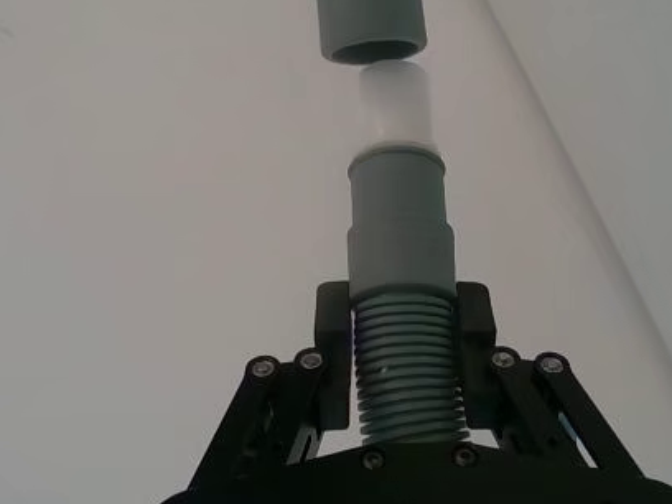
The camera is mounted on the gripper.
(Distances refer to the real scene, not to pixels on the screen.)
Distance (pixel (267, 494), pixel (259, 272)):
33.9 cm
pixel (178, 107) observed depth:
48.5 cm
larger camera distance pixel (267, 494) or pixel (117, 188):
pixel (117, 188)
